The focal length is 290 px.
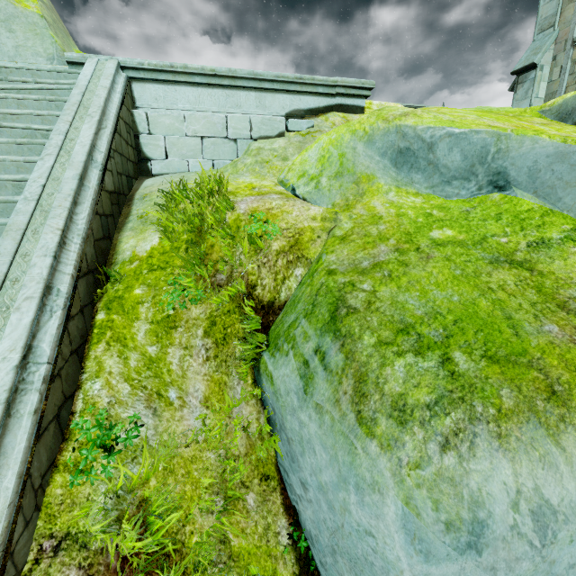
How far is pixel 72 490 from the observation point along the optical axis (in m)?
2.15

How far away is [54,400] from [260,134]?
223 inches

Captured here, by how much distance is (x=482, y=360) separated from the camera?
208cm

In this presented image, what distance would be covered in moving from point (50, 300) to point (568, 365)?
407 cm

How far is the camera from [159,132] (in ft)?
18.6

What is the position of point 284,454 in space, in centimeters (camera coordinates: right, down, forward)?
(-3, 159, 274)

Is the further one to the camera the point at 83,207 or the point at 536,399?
the point at 83,207

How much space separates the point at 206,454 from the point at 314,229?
2766 mm

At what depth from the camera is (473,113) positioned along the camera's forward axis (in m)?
5.02

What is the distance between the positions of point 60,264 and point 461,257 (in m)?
3.94

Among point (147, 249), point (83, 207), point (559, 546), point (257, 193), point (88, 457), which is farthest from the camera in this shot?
point (257, 193)

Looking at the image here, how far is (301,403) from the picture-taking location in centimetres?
253

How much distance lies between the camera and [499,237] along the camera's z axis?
311 centimetres

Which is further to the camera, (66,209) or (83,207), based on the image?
(83,207)

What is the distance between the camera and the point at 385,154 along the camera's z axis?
4.30 metres

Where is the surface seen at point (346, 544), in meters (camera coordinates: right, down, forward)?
(0.43, 1.88, 2.12)

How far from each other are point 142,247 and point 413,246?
10.8 ft

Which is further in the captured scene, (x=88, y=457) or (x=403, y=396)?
(x=88, y=457)

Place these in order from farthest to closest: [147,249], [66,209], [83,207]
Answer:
[147,249] → [83,207] → [66,209]

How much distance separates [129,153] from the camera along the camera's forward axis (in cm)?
507

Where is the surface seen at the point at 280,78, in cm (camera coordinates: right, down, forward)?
(-16, -443, 610)

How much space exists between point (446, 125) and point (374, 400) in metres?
3.91

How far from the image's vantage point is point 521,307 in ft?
7.73
